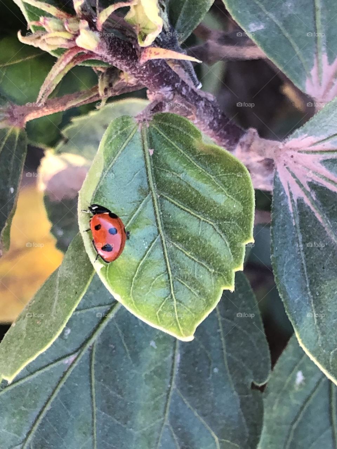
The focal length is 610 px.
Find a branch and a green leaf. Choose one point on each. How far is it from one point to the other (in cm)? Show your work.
Branch: pixel (59, 104), depth ~ 8.4 cm
Green leaf: pixel (170, 219), depth ~ 7.2 cm
Gap across the image ~ 2.2 cm
Depth gap = 8.4 - 7.2 = 1.2 cm
Total distance = sqrt(gap across the image**2 + depth gap**2) = sqrt(2.2**2 + 1.2**2) = 2.5 cm
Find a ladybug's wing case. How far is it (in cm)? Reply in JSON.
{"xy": [107, 236], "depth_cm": 7.2}
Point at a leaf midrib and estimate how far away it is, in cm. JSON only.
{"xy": [159, 219], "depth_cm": 7.1}
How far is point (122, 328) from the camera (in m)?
0.100
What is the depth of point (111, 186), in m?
0.070
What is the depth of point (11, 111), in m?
0.091
